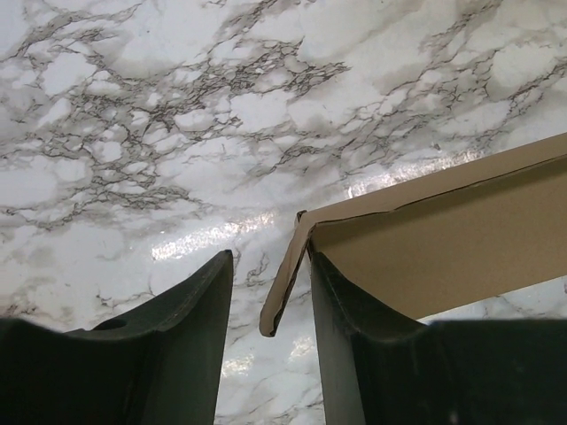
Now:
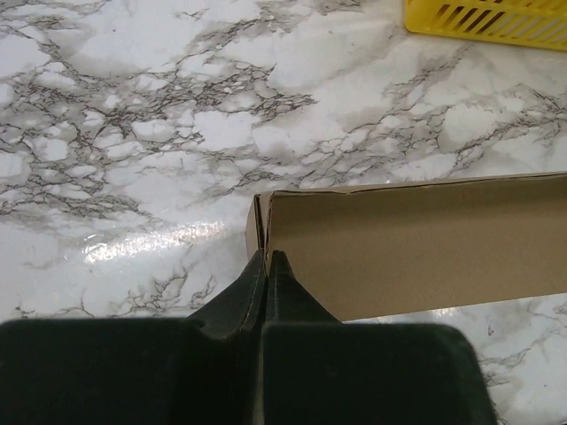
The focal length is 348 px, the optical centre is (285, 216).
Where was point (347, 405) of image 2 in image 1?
on the gripper
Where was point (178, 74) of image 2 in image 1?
[211, 63]
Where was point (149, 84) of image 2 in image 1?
[185, 77]
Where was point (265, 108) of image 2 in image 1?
[298, 83]
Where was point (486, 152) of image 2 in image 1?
[546, 93]
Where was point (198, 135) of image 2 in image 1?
[236, 119]
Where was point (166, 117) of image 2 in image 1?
[204, 106]
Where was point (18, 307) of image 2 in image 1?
[98, 295]
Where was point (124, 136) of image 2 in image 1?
[168, 130]
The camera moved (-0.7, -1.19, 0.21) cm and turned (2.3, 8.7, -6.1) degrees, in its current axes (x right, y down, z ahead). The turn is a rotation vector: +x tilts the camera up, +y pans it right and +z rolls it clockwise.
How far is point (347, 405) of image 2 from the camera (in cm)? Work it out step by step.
In image 1: it moves with the camera, so can't triangulate
Estimated depth ≈ 2.9 cm
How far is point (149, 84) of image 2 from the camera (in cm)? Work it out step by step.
In image 1: (185, 77)
Lens distortion: small
Without the rotation = (185, 77) rotated by (-2.3, -8.7, 6.1) degrees = (143, 73)
Shift in y = 73 − 84 = -11 px
Pixels from centre = 73 − 216 = -143 px
Depth = (focal length × move down − pixels from centre × move ahead) ÷ shift = (348 × (-1.19) − (-143) × 0.21) ÷ (-11) = (-414.12 − (-30.03)) ÷ (-11) = -384.09 ÷ (-11) = 34.9 cm
